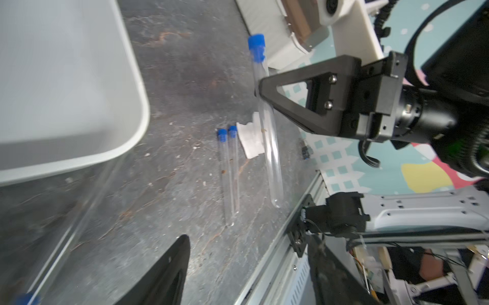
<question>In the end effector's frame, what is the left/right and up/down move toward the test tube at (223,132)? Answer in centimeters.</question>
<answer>The gripper should go 4.2 cm left and 2.8 cm down.</answer>
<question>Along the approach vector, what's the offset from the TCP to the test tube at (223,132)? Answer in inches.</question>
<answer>Around 8.9 in forward.</answer>
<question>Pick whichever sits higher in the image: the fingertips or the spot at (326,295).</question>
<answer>The fingertips are higher in the image.</answer>
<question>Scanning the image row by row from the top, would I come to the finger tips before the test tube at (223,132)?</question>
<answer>No.</answer>
